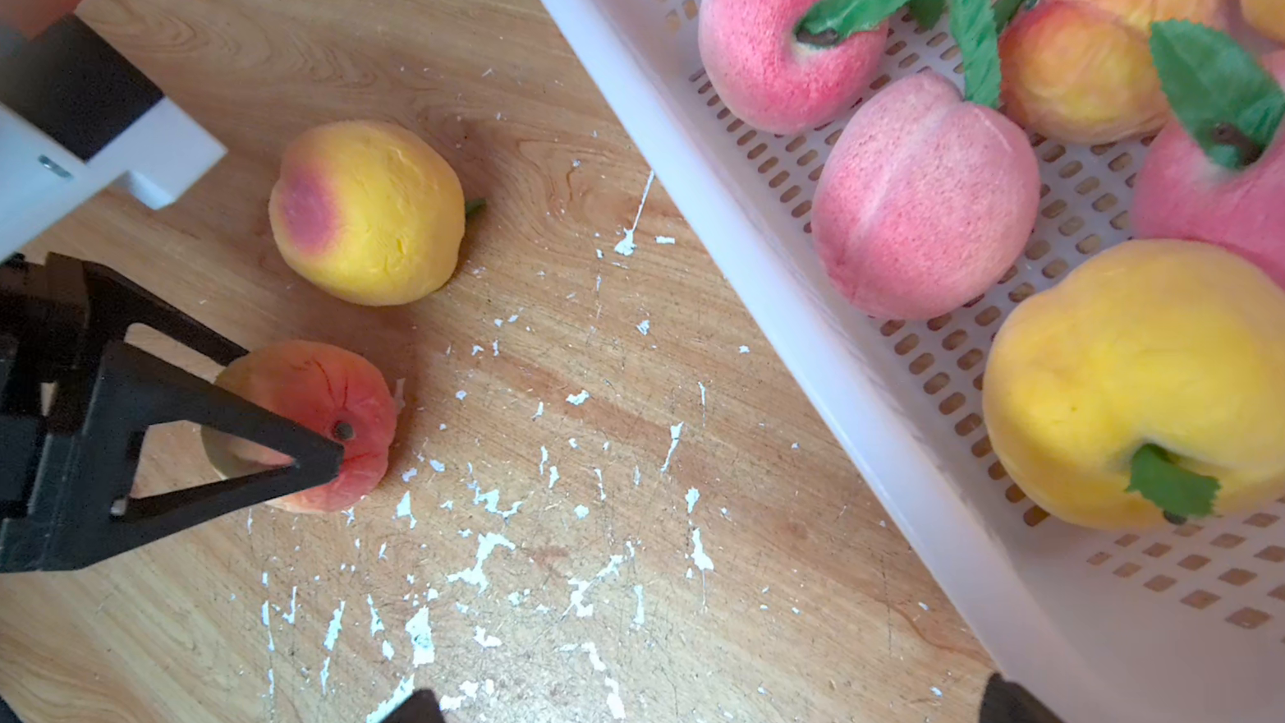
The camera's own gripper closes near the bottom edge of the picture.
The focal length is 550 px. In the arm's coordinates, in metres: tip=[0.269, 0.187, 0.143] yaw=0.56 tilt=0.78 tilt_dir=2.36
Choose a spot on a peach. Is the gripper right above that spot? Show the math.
Peach: at (925, 199)
Where the gripper would land: (794, 641)
Error right in the image ≈ 0.053 m
Error up in the image ≈ 0.126 m
Image right, in the arm's axes = (cos(yaw), sin(yaw)) = (cos(0.56), sin(0.56)) = (0.847, 0.531)
Image up, in the arm's axes = (-sin(yaw), cos(yaw)) = (-0.531, 0.847)
Move = error right × image right + error up × image up = 0.053 × (0.847, 0.531) + 0.126 × (-0.531, 0.847) = (-0.022, 0.135) m
Goal = tip + move = (0.269, 0.187) + (-0.022, 0.135) = (0.247, 0.322) m
Length of the move = √((-0.022)² + 0.135²) = 0.137 m
Lined up (within 0.02 m)? 0.137 ≥ 0.02, so no
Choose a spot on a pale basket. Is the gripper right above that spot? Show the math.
Pale basket: at (1276, 654)
Where the gripper would land: (794, 641)
Error right in the image ≈ 0.106 m
Error up in the image ≈ 0.008 m (measured parallel to the ground, though from here the point appears below the landing spot)
Image right, in the arm's axes = (cos(yaw), sin(yaw)) = (cos(0.56), sin(0.56)) = (0.847, 0.531)
Image up, in the arm's axes = (-sin(yaw), cos(yaw)) = (-0.531, 0.847)
Move = error right × image right + error up × image up = 0.106 × (0.847, 0.531) + 0.008 × (-0.531, 0.847) = (0.086, 0.063) m
Goal = tip + move = (0.269, 0.187) + (0.086, 0.063) = (0.355, 0.250) m
Length of the move = √(0.086² + 0.063²) = 0.107 m
Lined up (within 0.02 m)? 0.107 ≥ 0.02, so no
